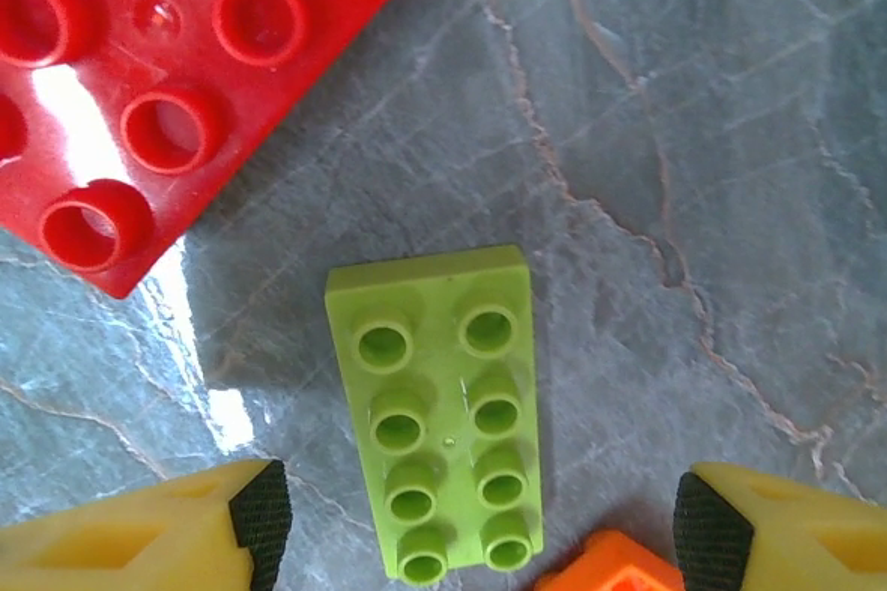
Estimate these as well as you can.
### Assuming identical actual sizes, which would cover more pixels: the small red lego at (166, 32) or the orange brick at (617, 588)?
[A] the orange brick
[B] the small red lego
B

### A horizontal line sweeps down the photo from the top edge. Which of the orange brick at (617, 588) or the small red lego at (166, 32) does it touch first?
[A] the small red lego
[B] the orange brick
A

### Which side border of the image, right or left, has less space between it and the small red lego at (166, 32)?
[A] left
[B] right
A

### In the camera's image, would moving the orange brick at (617, 588) straight to the left head it toward the small red lego at (166, 32)?
[A] yes
[B] no
A

### If the orange brick at (617, 588) were moved to exactly where the small red lego at (166, 32) is, would it look bigger in the photo?
[A] yes
[B] no
A

